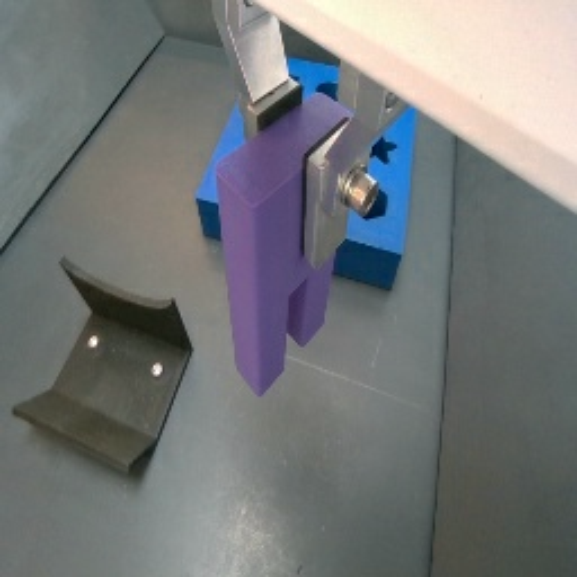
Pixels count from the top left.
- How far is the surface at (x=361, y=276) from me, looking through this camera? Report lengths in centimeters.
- approximately 39.2 cm
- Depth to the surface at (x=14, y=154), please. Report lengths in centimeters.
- approximately 44.7 cm
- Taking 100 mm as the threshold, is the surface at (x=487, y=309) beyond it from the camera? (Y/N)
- Y
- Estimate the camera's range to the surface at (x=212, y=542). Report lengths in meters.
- approximately 0.292 m
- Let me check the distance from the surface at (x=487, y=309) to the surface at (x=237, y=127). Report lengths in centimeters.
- approximately 32.2 cm
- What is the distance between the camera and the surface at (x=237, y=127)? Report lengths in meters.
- approximately 0.441 m
